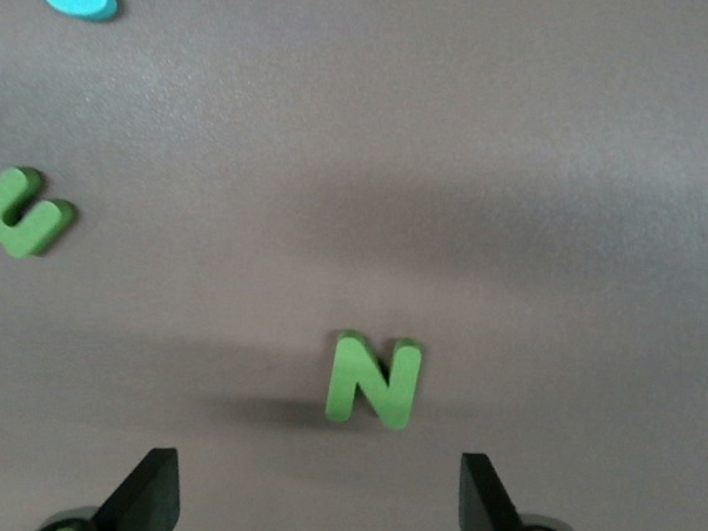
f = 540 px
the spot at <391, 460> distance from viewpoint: 19.9 centimeters
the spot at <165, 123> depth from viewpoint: 17.5 centimeters
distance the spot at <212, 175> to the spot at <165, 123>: 2.2 centimeters
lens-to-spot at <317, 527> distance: 20.3 centimeters
